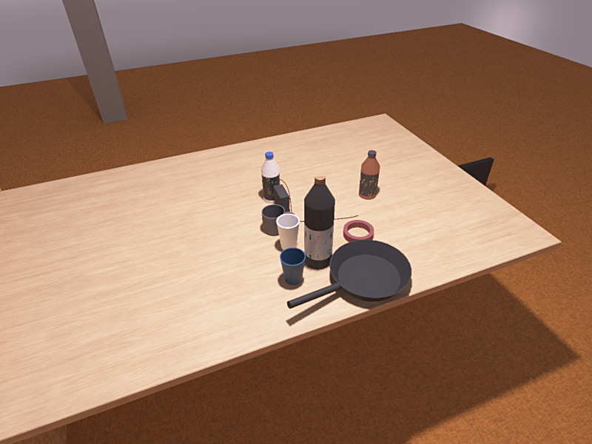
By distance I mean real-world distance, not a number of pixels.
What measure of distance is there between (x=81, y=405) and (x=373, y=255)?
88.2 centimetres

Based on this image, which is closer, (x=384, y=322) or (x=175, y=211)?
(x=175, y=211)

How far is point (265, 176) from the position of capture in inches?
57.55

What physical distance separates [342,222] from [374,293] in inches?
13.26

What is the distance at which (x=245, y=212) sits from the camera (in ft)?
4.90

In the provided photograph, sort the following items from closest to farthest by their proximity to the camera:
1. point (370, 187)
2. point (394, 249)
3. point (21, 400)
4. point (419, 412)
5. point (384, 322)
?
1. point (21, 400)
2. point (394, 249)
3. point (370, 187)
4. point (419, 412)
5. point (384, 322)

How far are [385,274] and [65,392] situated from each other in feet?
2.94

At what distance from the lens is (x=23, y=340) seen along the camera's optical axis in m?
1.08

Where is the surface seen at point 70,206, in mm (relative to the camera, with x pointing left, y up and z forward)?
(850, 60, 1543)

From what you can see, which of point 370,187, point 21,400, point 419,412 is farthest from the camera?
point 419,412

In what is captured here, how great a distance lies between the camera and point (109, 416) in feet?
5.52

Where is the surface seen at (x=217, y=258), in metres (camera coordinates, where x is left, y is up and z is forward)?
(0.250, -0.117, 1.309)

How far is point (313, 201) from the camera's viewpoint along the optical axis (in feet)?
3.67

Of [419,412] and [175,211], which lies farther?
[419,412]

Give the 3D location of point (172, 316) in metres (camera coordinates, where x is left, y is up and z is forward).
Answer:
(0.343, -0.261, 1.134)

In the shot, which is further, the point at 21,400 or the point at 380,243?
the point at 380,243

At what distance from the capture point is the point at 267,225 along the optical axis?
4.478 ft

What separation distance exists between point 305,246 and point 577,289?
175.3 cm

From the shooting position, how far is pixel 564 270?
2.27 m

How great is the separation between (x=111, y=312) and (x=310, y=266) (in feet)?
1.93

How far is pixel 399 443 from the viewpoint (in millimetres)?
1580

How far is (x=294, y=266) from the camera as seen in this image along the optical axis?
3.768 feet

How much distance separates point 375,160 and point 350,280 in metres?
0.48
